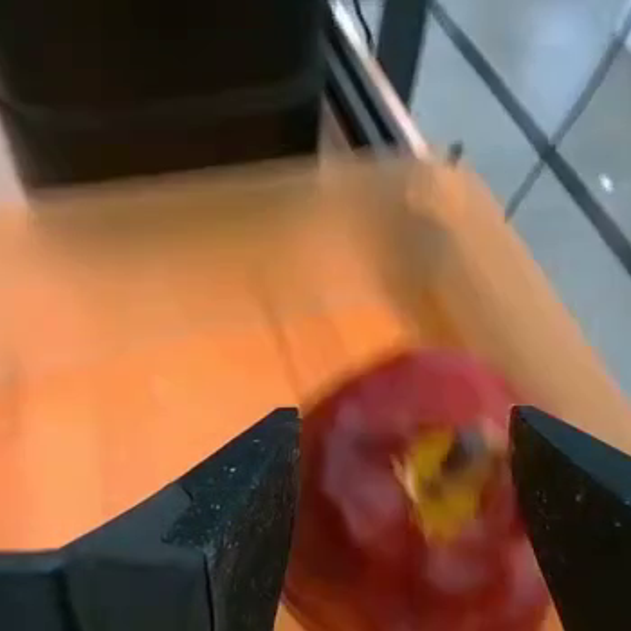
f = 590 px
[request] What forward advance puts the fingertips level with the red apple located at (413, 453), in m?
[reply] About 0.008 meters along the axis.
